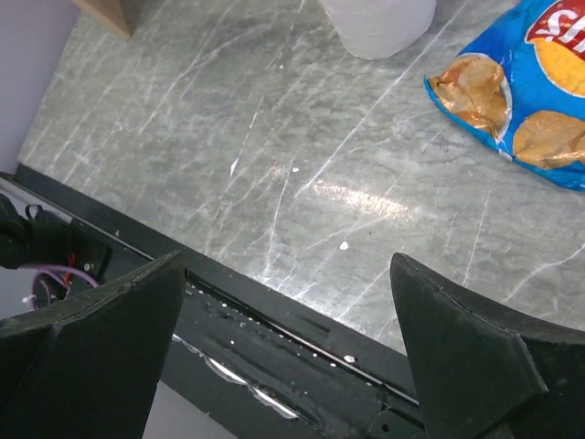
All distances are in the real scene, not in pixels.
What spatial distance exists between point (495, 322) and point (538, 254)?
0.270 m

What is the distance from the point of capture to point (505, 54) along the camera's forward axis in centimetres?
30.8

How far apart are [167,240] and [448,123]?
36.7 centimetres

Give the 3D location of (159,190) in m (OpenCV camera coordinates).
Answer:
(-0.195, -0.038, 0.500)

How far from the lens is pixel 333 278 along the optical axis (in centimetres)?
36.8

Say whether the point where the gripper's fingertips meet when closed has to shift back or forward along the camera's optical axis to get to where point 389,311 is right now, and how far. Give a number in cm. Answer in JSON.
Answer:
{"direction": "forward", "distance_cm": 18.8}

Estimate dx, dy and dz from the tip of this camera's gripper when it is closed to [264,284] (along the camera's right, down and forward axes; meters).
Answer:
(-0.034, 0.056, 0.251)

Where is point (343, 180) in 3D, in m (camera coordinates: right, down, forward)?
(0.047, -0.040, 0.385)

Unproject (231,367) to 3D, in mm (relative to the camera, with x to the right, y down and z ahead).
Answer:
(-75, 164, 392)

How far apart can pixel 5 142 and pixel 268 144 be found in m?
0.588

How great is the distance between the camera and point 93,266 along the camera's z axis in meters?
0.508

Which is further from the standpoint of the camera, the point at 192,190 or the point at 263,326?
the point at 192,190

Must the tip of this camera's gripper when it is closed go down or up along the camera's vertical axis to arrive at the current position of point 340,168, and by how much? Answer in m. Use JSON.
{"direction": "up", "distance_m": 0.072}

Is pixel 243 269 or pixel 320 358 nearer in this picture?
pixel 320 358

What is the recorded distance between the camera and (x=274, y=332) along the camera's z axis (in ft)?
1.259

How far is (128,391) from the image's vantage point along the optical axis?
101 millimetres

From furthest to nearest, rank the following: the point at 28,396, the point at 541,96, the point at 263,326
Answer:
1. the point at 263,326
2. the point at 541,96
3. the point at 28,396

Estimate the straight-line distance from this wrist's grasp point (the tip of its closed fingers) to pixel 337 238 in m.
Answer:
0.229

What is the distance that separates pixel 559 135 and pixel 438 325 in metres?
0.273

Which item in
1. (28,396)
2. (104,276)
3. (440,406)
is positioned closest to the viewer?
(28,396)

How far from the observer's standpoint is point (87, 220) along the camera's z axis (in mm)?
560

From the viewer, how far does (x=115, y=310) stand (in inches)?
3.69

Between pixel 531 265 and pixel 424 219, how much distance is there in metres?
0.095

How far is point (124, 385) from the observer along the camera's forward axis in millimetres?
99

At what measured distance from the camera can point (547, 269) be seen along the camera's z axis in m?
0.292

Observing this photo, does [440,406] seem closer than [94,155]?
Yes

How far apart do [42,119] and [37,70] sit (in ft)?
0.343
